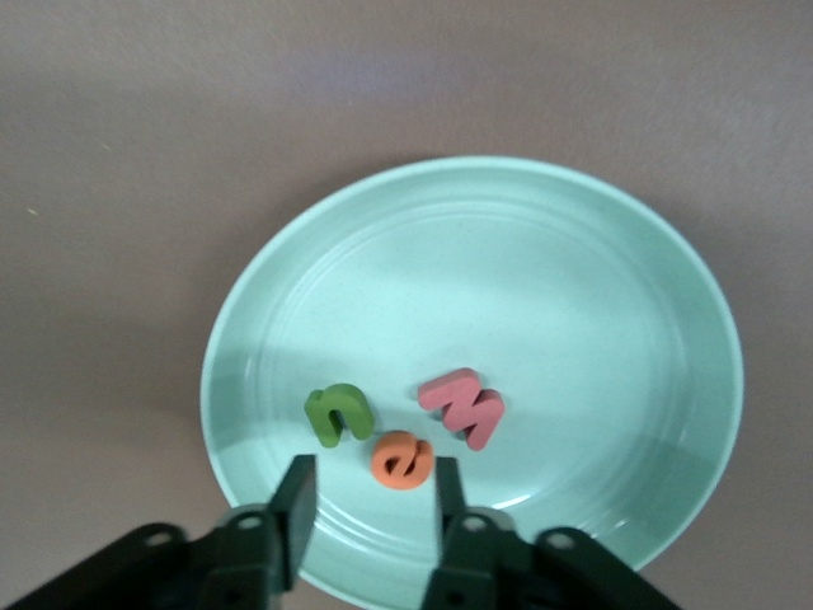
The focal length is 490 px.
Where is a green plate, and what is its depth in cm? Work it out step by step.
Location: (517, 270)
Edge pixels: (203, 422), (735, 328)
Apparent size = √((735 − 203)² + (422 − 328)²) = 540 px
Physical size ≈ 19.1 cm
Distance = focal length × physical size ÷ apparent size = 490 × 19.1 ÷ 540 = 17.3 cm
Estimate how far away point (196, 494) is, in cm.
22.7
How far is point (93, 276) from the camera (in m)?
0.190
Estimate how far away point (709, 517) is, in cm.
22.9
